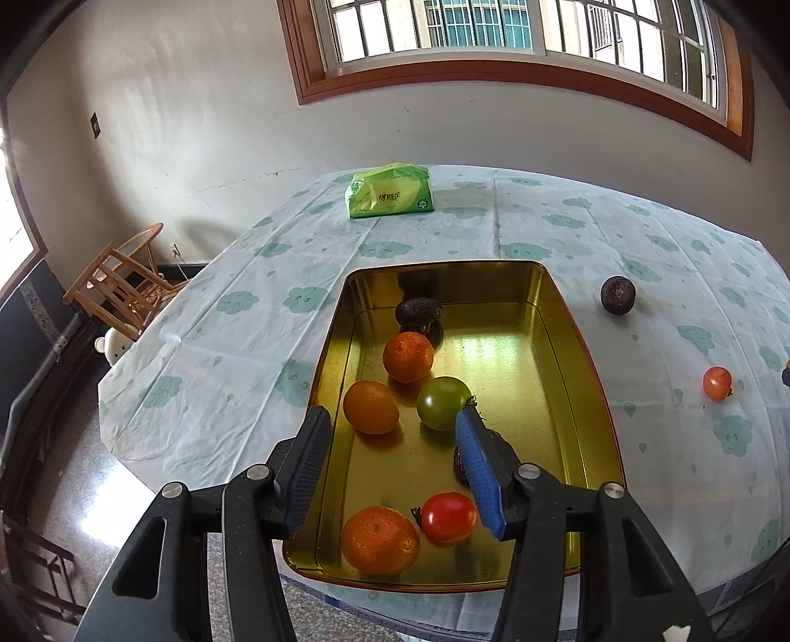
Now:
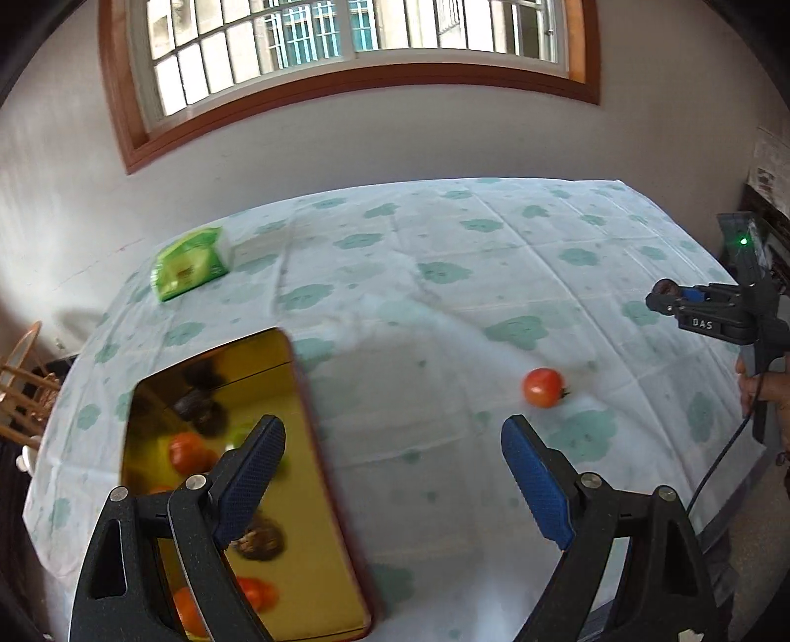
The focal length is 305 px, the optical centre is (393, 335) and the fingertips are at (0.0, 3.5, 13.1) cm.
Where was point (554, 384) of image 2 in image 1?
[726, 383]
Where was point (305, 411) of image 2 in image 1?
[571, 343]
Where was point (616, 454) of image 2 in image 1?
[749, 457]
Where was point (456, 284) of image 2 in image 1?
[651, 283]
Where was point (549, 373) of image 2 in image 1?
[725, 372]
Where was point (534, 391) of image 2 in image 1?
[713, 384]
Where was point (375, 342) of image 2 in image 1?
[597, 307]
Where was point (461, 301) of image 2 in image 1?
[657, 299]
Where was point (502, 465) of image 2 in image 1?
[688, 436]
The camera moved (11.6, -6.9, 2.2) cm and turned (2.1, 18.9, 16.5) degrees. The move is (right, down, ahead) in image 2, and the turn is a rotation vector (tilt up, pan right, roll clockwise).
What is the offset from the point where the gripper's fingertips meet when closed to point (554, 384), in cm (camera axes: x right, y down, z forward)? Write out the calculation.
Same point in image 1: (726, 383)
Lens distortion: too large to triangulate
Depth ≈ 20.8 cm
Right of the camera ≈ 12.4 cm
Down from the camera ≈ 3.8 cm
From the fingertips = (right, down, depth) - fingertips = (12.4, 3.8, 20.8) - (0.0, 3.5, 13.1) = (12.4, 0.3, 7.7) cm
Would the fingertips close on that exact spot? no
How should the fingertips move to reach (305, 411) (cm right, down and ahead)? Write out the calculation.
Same point in image 1: (571, 343)
Lens distortion: too large to triangulate
Depth ≈ 18.8 cm
Right of the camera ≈ -5.7 cm
Down from the camera ≈ 4.9 cm
From the fingertips = (right, down, depth) - fingertips = (-5.7, 4.9, 18.8) - (0.0, 3.5, 13.1) = (-5.7, 1.4, 5.7) cm
Would the fingertips close on that exact spot? no
